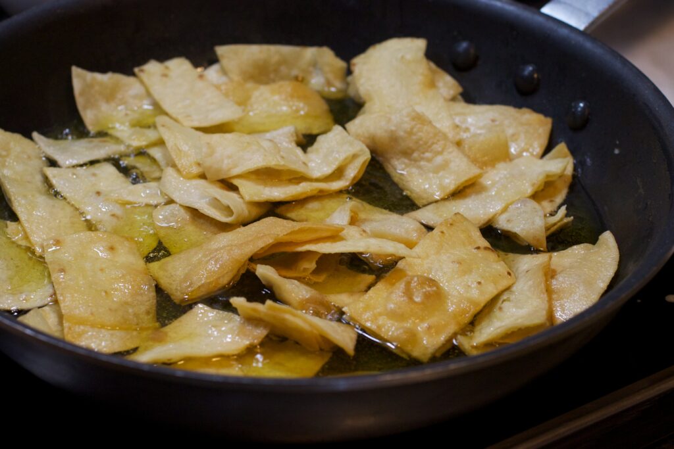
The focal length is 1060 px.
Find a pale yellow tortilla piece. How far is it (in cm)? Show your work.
Pixel: (227, 257)
Endpoints: (160, 284), (337, 226)
Apparent size = √((337 − 160)² + (284 − 226)²) = 186 px
Real size ≈ 7.0 cm
Depth = focal length × real size / apparent size = 1060 × 7.0 / 186 = 39.9 cm
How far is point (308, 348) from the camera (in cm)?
37.0
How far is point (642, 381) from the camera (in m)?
0.38
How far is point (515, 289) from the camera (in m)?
0.40
